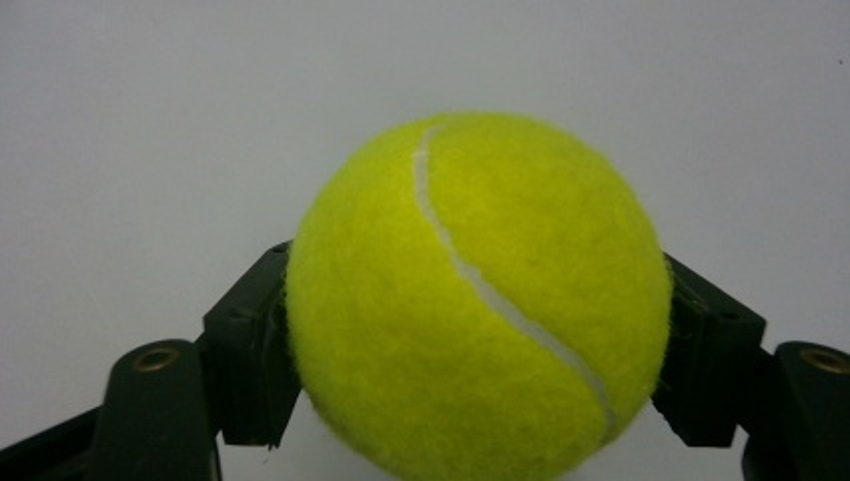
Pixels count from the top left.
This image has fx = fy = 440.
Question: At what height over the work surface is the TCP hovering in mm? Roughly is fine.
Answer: ~48 mm

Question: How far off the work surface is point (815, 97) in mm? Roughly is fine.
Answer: ~0 mm

